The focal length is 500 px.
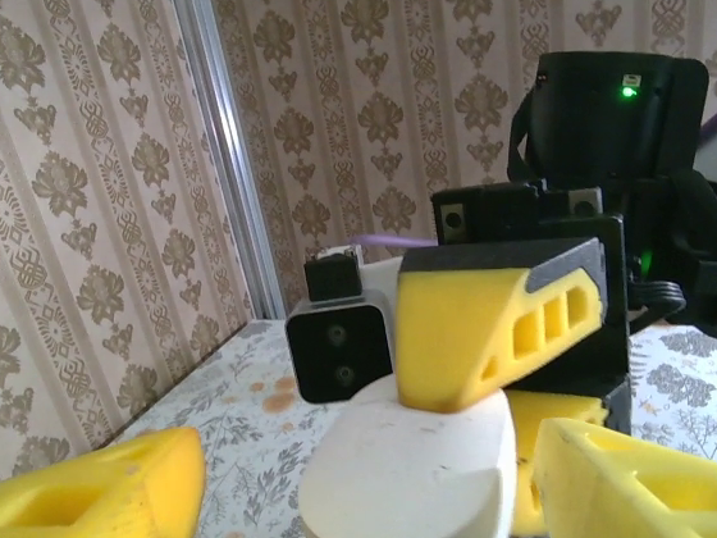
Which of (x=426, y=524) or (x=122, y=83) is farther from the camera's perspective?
(x=122, y=83)

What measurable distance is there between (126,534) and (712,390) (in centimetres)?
57.8

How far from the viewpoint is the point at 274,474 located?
19.11 inches

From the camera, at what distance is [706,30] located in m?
0.540

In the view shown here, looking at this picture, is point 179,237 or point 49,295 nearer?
point 49,295

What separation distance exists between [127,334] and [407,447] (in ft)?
2.025

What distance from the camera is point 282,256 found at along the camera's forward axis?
0.858m

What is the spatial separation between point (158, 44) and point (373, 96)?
0.309 metres

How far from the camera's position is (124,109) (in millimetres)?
638

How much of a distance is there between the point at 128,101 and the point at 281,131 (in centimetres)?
21.9

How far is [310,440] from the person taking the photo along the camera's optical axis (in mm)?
527

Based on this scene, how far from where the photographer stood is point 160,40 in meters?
0.695

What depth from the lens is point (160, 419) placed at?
61.1 cm

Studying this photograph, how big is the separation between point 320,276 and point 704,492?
160 millimetres

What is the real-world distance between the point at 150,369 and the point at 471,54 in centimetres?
58.9

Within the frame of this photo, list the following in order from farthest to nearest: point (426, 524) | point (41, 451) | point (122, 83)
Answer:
point (122, 83) → point (41, 451) → point (426, 524)

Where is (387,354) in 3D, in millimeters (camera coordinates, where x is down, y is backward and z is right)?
(34, -203, 12)

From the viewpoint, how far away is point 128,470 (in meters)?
0.071

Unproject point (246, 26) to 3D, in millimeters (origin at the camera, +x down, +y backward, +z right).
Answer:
(-356, -726, -164)

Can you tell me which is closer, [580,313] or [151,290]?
[580,313]

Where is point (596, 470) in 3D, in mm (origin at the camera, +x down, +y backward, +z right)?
(29, -71, 34)

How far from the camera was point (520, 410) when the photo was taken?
0.499ft

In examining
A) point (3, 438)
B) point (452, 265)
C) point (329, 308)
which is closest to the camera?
point (452, 265)
